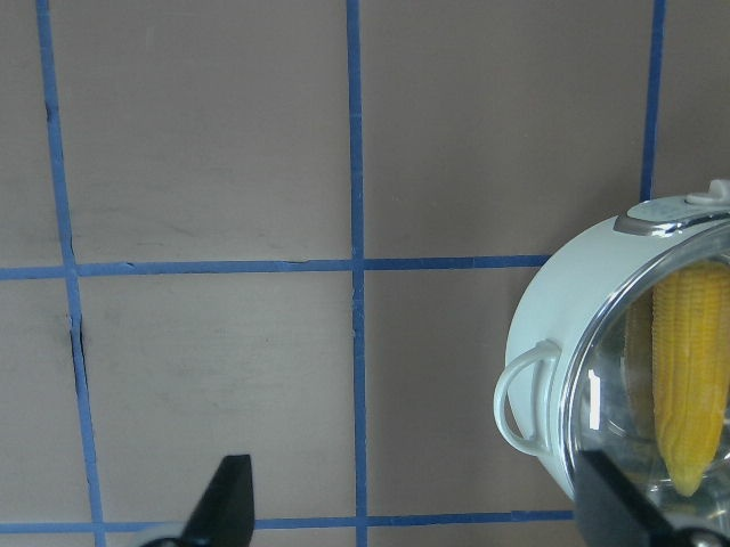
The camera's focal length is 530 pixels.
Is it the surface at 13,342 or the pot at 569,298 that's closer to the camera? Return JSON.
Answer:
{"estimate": "pot at 569,298"}
